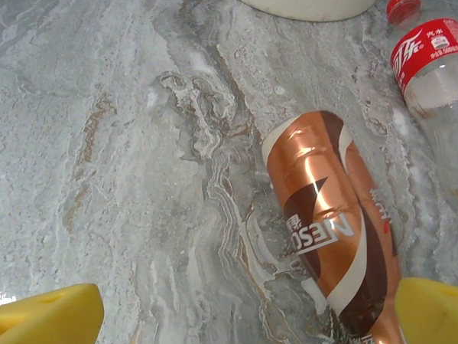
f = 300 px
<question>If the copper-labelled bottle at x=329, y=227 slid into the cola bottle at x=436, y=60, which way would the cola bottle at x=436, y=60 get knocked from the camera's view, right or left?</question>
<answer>Right.</answer>
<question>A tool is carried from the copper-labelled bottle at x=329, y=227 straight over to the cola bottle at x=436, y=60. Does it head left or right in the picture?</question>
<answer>Right.</answer>
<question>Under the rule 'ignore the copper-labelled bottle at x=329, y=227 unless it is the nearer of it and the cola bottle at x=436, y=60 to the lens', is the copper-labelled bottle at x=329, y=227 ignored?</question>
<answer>No.</answer>
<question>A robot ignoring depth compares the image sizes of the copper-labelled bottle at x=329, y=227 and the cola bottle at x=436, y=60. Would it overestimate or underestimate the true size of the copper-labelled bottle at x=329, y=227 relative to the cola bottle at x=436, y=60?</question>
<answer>Overestimate.</answer>
